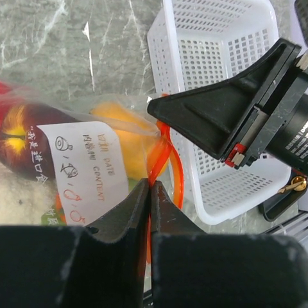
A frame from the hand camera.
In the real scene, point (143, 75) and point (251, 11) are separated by 8.9 in, point to point.
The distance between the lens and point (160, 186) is 5.1 in.
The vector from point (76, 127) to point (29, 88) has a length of 6.2 in.
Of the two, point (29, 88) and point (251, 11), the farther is point (251, 11).
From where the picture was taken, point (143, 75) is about 16.3 in away.
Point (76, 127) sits 8.0 in from the camera.
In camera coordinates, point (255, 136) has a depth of 7.4 in.
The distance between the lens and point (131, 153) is 8.2 in.
